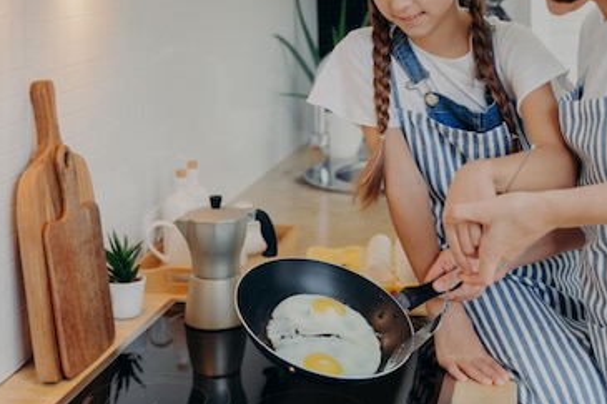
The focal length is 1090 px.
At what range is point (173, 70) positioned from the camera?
214 centimetres

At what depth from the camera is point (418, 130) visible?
67.7 inches

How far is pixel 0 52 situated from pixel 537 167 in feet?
2.48

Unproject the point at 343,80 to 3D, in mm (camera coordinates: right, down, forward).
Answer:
(65, -198, 1772)

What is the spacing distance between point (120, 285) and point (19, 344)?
0.72 feet

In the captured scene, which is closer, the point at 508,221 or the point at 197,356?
the point at 508,221

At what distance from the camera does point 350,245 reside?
2.31m

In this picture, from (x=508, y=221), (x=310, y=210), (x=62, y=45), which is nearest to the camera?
(x=508, y=221)

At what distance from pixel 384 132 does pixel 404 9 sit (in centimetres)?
21

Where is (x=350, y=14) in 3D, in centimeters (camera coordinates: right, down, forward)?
(15, -59, 342)

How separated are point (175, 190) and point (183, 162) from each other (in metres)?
0.14

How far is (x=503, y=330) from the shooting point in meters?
1.61

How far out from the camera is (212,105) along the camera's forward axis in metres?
2.41

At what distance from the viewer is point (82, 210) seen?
61.3 inches

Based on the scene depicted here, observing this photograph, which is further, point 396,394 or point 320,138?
point 320,138

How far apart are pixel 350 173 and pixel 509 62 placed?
1.33 metres

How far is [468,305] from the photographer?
168 cm

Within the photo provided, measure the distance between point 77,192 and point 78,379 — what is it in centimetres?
26

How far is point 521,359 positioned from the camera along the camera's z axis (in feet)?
5.12

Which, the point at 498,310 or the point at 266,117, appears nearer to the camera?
the point at 498,310

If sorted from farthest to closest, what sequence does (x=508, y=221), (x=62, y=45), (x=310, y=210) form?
(x=310, y=210)
(x=62, y=45)
(x=508, y=221)

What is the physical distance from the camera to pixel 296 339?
153 cm

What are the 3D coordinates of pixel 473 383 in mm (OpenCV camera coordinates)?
(238, 254, 1538)
